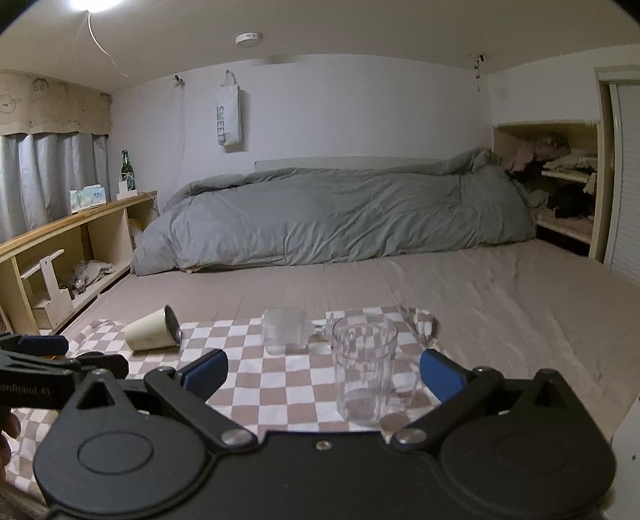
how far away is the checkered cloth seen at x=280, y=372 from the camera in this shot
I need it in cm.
46.7 cm from the camera.

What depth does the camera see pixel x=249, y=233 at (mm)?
It's roughly 1151 mm from the lens.

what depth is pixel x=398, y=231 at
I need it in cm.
122.3 cm or so.

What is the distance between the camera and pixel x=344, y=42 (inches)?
Pixel x=344, y=42 sits about 43.8 in away.

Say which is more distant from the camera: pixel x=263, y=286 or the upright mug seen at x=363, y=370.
Pixel x=263, y=286 sits farther back.

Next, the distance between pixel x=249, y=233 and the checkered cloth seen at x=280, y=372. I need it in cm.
Just about 79.4 cm.

